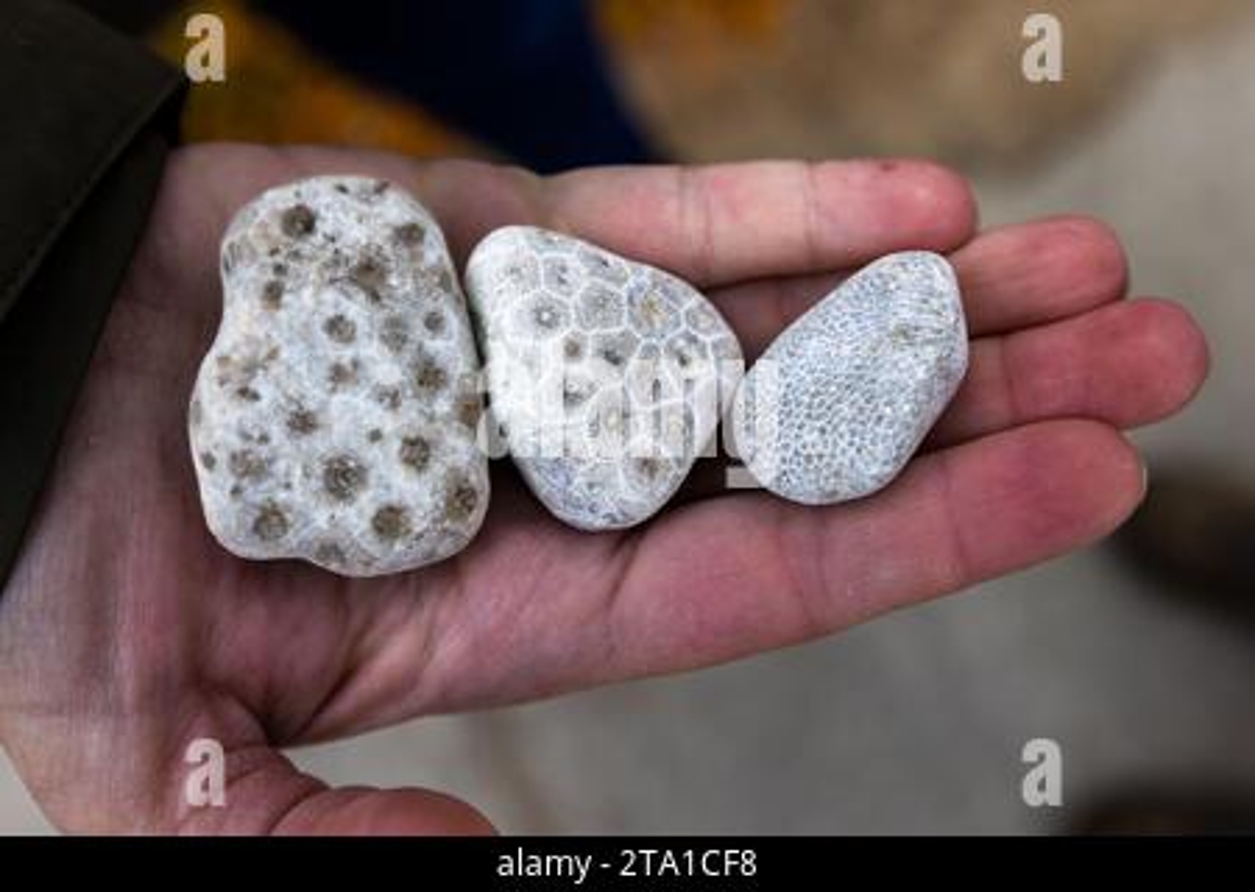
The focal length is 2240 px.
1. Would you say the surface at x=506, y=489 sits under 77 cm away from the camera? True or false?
True
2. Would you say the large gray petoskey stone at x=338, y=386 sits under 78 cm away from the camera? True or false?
True
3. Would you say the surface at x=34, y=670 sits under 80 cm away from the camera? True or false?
True
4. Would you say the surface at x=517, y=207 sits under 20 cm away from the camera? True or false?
False
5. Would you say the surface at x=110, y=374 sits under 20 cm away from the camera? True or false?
False
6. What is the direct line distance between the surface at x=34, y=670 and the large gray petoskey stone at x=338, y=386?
6 cm
